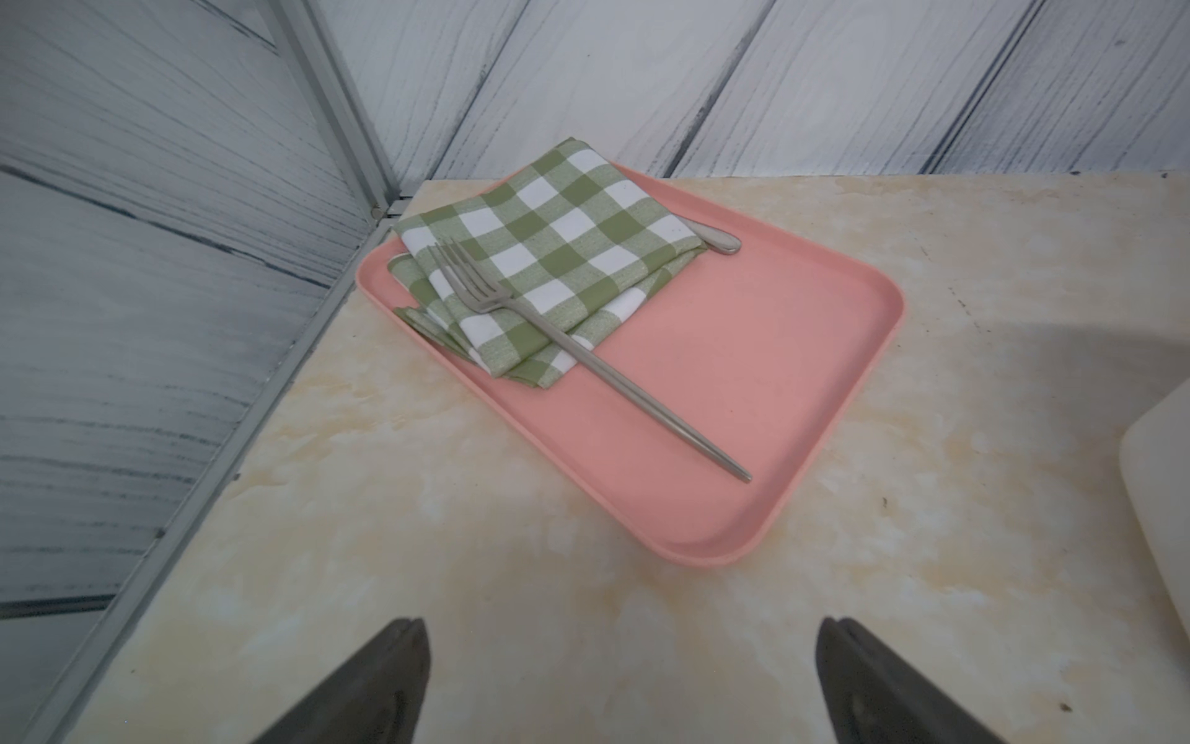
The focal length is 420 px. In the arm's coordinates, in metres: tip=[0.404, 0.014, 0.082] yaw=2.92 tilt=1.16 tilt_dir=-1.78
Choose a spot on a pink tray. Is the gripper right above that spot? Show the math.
Pink tray: at (758, 342)
Going straight down, the gripper lands at: (611, 672)
Offset right in the picture: about 0.087 m
Offset up in the picture: about 0.148 m
Picture right, in the arm's axes = (cos(yaw), sin(yaw)) = (cos(2.92), sin(2.92)) = (-0.976, 0.220)
Picture up, in the arm's axes = (-sin(yaw), cos(yaw)) = (-0.220, -0.976)
Move = offset right * picture right + offset up * picture up = 0.087 * (-0.976, 0.220) + 0.148 * (-0.220, -0.976) = (-0.117, -0.125) m
Goal = tip + move = (0.404, 0.014) + (-0.117, -0.125) = (0.287, -0.111) m
Length of the move = sqrt((-0.117)^2 + (-0.125)^2) = 0.171 m
Lined up (within 0.02 m)? 0.171 >= 0.02, so no
